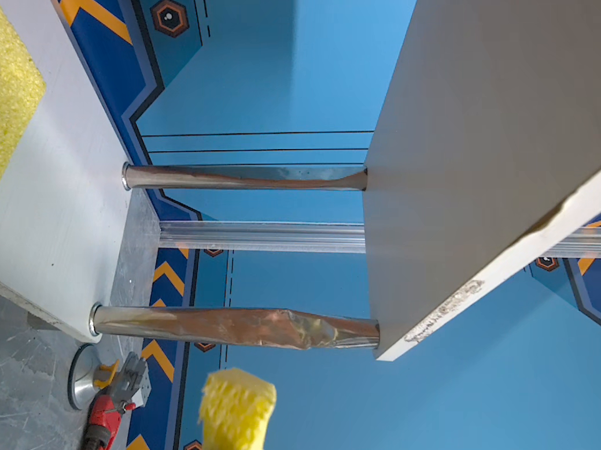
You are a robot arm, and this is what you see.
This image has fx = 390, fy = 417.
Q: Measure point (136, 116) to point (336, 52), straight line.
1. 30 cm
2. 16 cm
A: 1
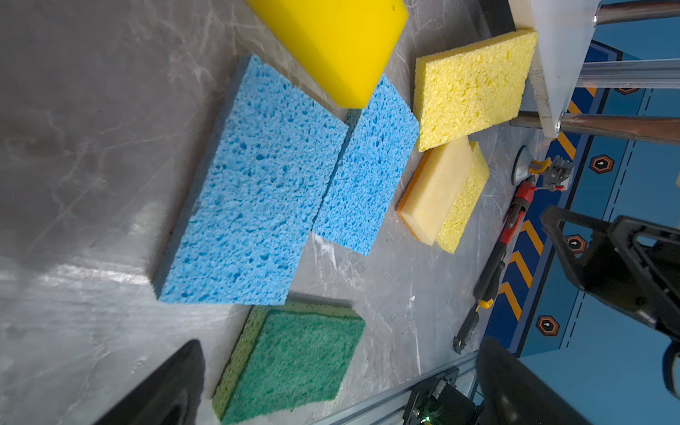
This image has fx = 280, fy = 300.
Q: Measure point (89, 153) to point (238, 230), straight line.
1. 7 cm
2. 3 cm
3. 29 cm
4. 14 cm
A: 1
